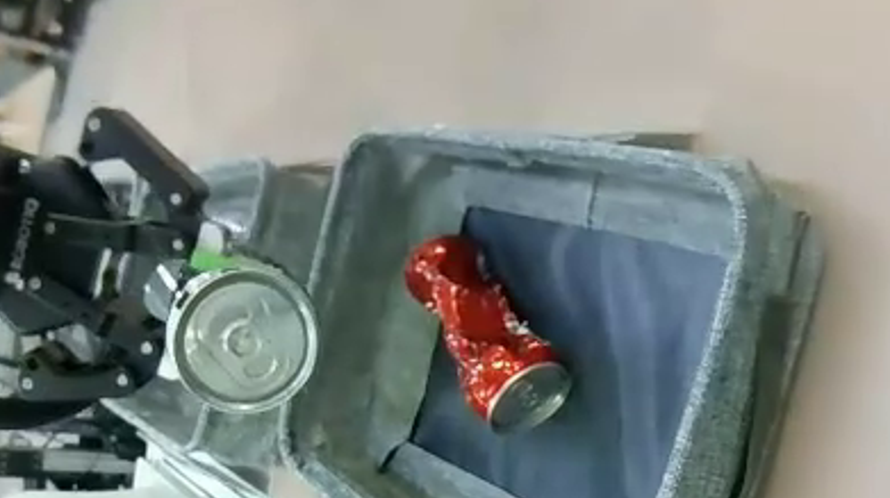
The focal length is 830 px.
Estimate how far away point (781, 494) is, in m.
0.356
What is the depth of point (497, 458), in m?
0.494
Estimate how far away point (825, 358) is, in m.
0.345
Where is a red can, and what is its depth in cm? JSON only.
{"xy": [513, 374], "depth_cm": 42.5}
